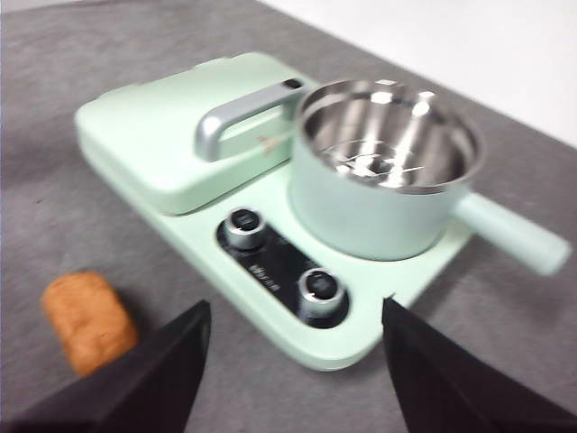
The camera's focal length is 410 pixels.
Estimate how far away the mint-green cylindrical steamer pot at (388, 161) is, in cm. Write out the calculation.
Physical size: about 13.0 cm
Opposite edges: (427, 248), (439, 100)
Size in the image = sqrt((439 - 427)^2 + (248 - 100)^2) = 148 px
Distance from the camera = focal length * physical size / size in the image = 410 * 13.0 / 148 = 36.0 cm
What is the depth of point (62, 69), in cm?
60.8
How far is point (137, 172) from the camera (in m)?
0.35
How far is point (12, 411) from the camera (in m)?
0.29
